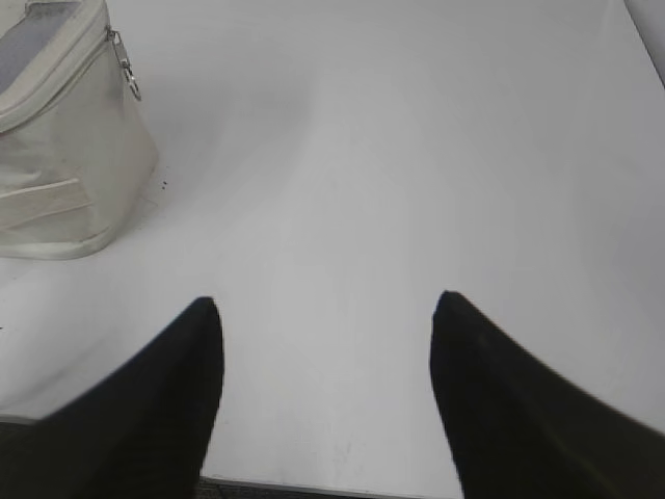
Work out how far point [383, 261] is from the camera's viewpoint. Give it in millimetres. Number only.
383
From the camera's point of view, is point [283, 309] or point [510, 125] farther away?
point [510, 125]
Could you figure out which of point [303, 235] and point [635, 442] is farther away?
point [303, 235]
